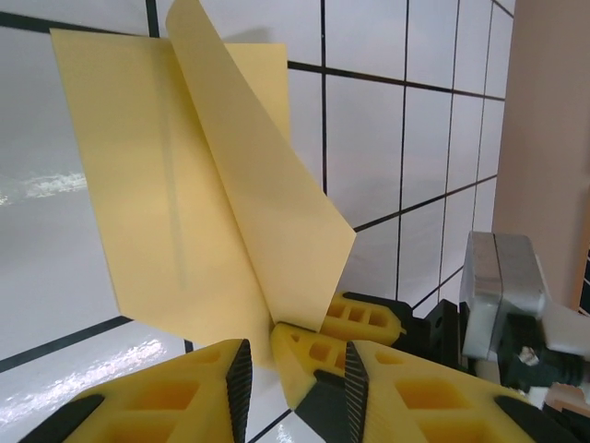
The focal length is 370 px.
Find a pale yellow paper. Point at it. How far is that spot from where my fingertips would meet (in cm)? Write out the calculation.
Where the fingertips would meet: at (298, 356), depth ≈ 9.4 cm
Pale yellow paper: at (182, 276), depth ≈ 15.5 cm
Forward = object depth - fingertip depth = 15.5 - 9.4 = 6.1 cm
Right of the fingertips ≈ -4.8 cm
Down from the fingertips ≈ -1.2 cm
Distance = sqrt(forward^2 + right^2 + down^2) = sqrt(6.1^2 + (-4.8)^2 + (-1.2)^2) = 7.9 cm
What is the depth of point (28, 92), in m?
0.107
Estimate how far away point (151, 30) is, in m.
0.131
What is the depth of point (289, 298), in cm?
18.4
